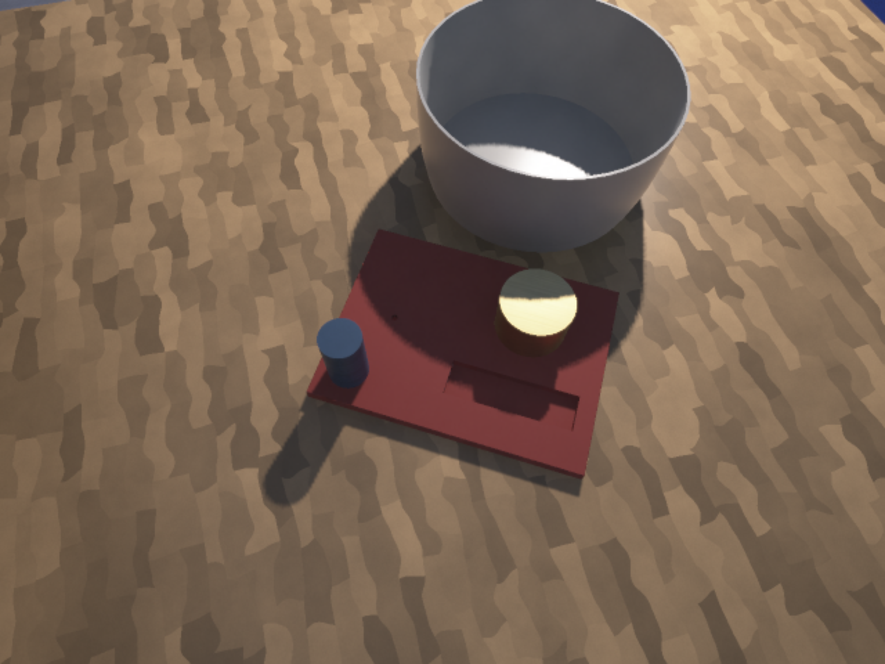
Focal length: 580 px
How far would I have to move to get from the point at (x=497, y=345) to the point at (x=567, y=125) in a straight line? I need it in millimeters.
244
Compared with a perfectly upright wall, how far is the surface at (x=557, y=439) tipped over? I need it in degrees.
90
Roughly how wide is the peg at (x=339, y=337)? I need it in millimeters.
29
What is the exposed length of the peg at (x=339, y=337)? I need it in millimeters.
50
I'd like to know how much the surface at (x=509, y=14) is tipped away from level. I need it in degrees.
89
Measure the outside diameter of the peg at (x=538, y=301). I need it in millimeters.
54
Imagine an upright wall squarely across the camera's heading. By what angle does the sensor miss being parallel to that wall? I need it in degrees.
63
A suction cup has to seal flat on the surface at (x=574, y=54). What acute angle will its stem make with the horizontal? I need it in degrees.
5
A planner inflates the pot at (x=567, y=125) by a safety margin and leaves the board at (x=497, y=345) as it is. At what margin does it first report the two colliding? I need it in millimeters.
18
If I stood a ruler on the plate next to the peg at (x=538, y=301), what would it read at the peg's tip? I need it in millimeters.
36
